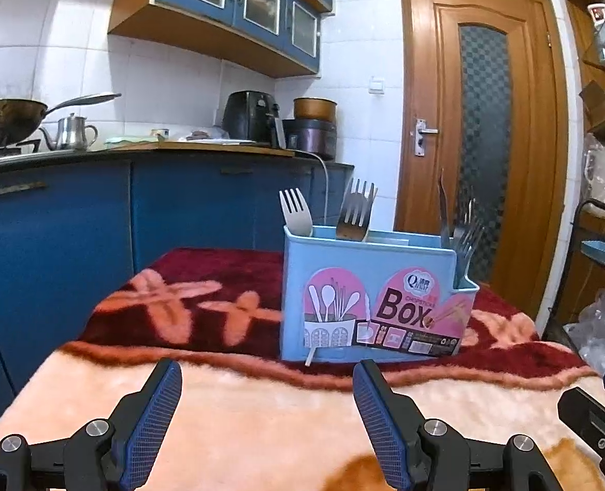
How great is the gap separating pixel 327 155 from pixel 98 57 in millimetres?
1142

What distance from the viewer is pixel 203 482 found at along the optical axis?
0.131m

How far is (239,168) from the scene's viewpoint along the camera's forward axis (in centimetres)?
96.0

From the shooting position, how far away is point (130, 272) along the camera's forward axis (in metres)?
0.685

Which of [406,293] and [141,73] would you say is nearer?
[406,293]

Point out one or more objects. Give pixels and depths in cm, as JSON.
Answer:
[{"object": "wooden door", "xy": [485, 144], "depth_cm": 127.6}, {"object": "blanket", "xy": [277, 444], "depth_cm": 16.8}, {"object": "light blue utensil box", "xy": [376, 299], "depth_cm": 25.5}]

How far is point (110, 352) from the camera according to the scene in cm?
23.0

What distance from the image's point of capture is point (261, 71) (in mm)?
1617

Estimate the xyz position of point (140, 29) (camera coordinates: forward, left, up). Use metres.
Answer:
(0.898, 0.579, 0.852)

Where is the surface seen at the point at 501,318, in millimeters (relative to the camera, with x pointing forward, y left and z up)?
(370, -276, -91)

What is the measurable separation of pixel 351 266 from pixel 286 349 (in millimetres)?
94

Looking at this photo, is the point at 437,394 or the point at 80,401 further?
the point at 437,394

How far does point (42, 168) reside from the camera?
1.483ft

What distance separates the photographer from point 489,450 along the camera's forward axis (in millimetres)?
65

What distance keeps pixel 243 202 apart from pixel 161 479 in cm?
93.2

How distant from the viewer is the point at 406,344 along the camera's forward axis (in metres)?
0.270

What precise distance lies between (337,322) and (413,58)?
5.056 ft

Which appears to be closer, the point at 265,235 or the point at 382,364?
the point at 382,364
